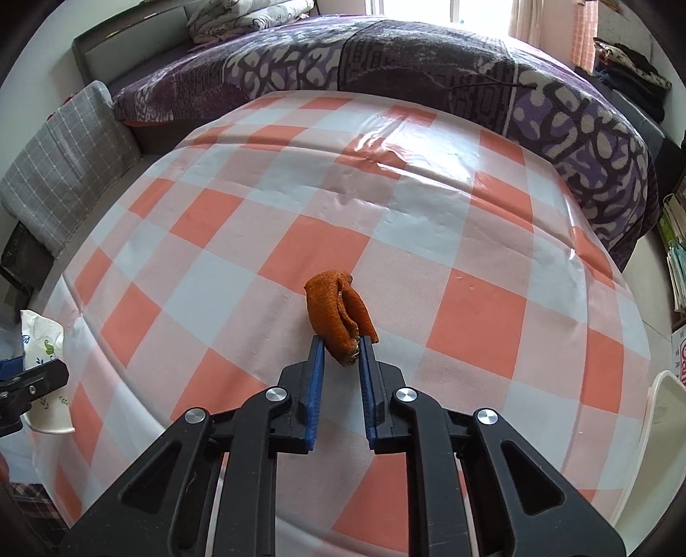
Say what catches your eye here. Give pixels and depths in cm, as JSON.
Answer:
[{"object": "table", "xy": [472, 309], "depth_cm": 14.3}, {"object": "peel", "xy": [339, 313], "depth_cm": 11.6}]

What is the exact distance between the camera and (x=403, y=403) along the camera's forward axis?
0.071 metres

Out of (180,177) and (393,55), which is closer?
(180,177)

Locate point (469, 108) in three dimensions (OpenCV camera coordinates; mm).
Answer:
(172, -234, 274)

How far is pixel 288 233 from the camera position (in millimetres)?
180

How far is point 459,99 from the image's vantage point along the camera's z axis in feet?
0.893

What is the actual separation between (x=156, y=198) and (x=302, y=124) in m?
0.181

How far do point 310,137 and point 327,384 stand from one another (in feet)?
0.714

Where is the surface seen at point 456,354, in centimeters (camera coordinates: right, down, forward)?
(6.2, 4.0, 13.1)

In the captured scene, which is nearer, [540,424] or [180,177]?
[540,424]

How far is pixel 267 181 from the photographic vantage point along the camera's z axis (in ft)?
0.684

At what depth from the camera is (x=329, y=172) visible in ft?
0.665

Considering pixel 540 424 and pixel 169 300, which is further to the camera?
pixel 169 300

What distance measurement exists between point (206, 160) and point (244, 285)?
7.07 inches

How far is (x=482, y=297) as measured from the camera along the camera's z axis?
0.145 m

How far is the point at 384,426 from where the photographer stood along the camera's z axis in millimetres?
66

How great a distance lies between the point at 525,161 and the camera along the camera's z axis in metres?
0.219

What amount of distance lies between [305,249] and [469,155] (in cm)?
18.0
